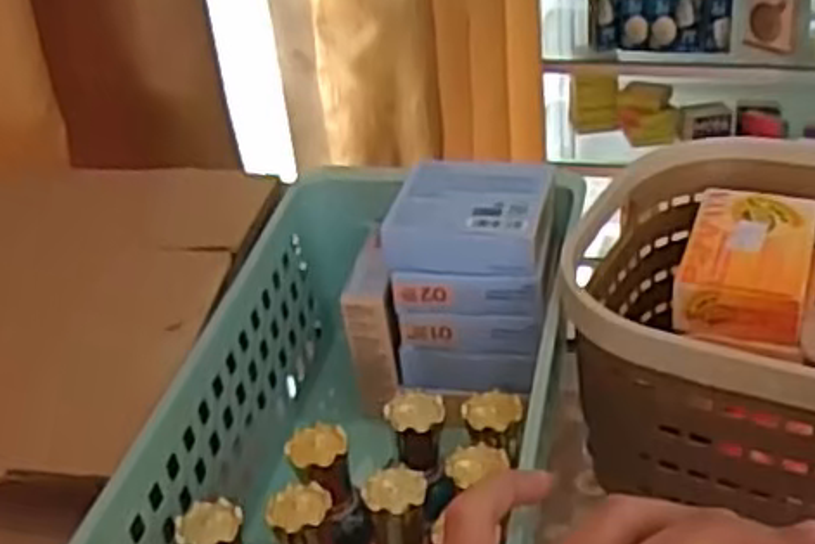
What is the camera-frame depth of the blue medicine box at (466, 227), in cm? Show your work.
Opposite edges: (381, 222), (543, 221)
Actual span parallel to the image plane: about 6.9 cm
Span in the image = sqrt((543 - 381)^2 + (222 - 221)^2) = 162 px
Focal length: about 1110 px
Distance = focal length * actual span / span in the image = 1110 * 6.9 / 162 = 47.3 cm
